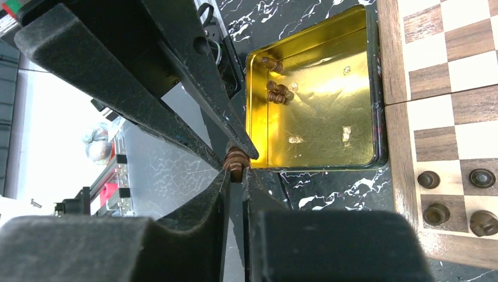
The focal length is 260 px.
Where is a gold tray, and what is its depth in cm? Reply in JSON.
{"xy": [313, 134], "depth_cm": 33.5}
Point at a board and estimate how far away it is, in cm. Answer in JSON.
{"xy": [438, 32], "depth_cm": 23.4}
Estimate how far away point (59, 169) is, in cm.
190.2
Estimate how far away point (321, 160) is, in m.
0.322
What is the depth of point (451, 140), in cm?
21.8
